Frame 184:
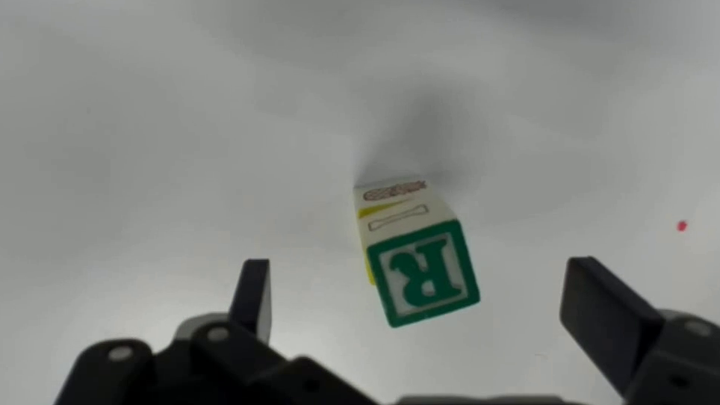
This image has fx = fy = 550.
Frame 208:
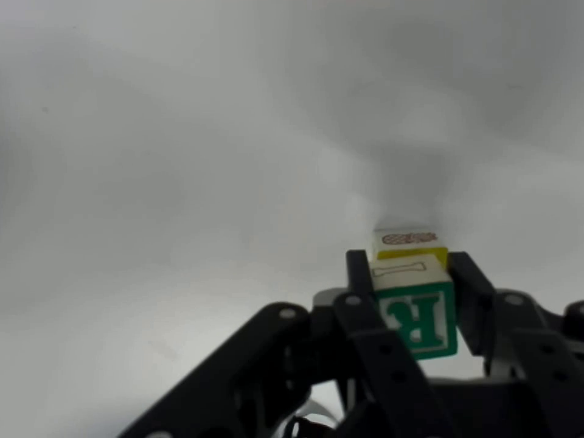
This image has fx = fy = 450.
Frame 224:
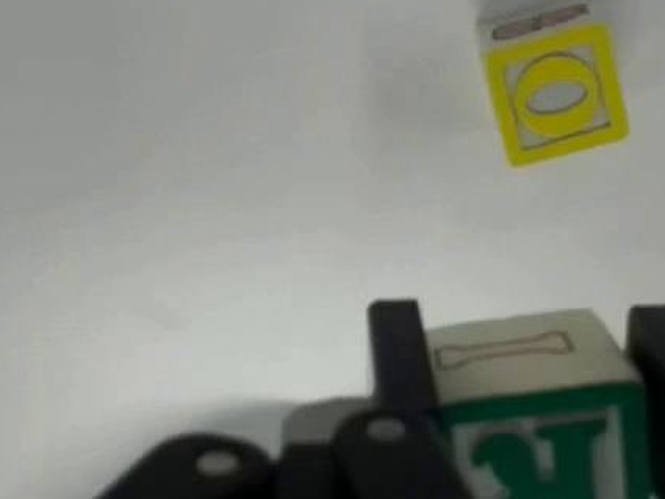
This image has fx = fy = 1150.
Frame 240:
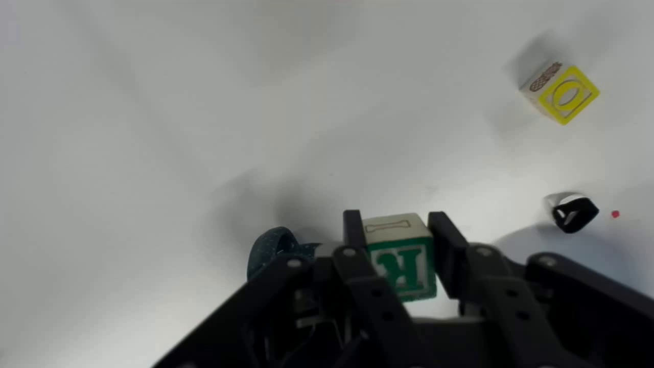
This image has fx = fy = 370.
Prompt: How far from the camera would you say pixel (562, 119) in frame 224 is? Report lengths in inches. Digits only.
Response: 11

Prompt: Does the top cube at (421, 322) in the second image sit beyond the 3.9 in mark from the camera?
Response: Yep.

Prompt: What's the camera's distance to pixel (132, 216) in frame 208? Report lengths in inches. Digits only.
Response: 9

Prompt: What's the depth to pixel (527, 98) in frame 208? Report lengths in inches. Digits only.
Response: 7

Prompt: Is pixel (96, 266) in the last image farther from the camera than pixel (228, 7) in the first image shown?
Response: Yep.

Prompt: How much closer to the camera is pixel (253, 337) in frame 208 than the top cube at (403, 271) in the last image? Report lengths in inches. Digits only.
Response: 2

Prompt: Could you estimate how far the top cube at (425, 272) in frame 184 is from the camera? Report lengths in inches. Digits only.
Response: 7

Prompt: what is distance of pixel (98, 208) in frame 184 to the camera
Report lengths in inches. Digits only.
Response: 9

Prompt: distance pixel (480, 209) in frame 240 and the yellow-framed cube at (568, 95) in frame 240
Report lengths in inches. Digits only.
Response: 5

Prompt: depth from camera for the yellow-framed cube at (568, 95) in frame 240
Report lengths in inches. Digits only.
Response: 10

